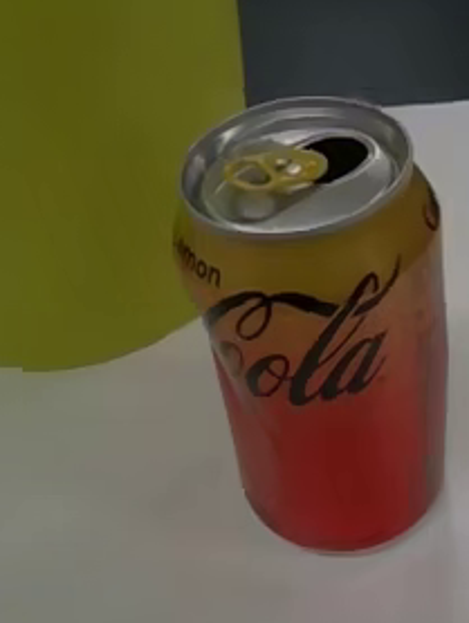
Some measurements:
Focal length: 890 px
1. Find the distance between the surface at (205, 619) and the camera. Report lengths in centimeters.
25.1 centimeters
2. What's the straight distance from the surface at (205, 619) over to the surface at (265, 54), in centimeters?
185.7 centimeters
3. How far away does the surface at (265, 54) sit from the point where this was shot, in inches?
78.6 inches
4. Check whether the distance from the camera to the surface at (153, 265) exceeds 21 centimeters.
Yes
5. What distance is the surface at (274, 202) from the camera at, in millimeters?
196 millimeters
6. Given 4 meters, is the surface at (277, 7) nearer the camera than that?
Yes
